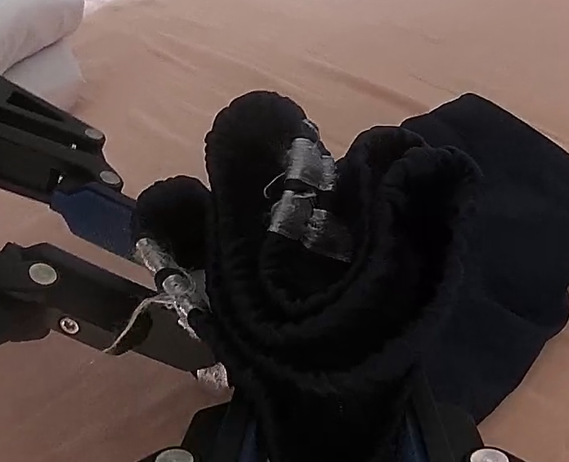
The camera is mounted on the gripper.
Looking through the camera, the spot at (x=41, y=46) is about 31.1 cm away.
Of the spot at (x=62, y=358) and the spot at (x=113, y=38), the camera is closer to the spot at (x=62, y=358).
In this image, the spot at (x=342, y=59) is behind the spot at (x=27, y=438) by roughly 20.0 cm.
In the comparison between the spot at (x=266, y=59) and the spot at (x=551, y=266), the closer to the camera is the spot at (x=551, y=266).
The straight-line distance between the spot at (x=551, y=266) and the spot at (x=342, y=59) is 24.9 cm.
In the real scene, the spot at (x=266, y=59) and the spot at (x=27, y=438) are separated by 31.1 cm, point to point.
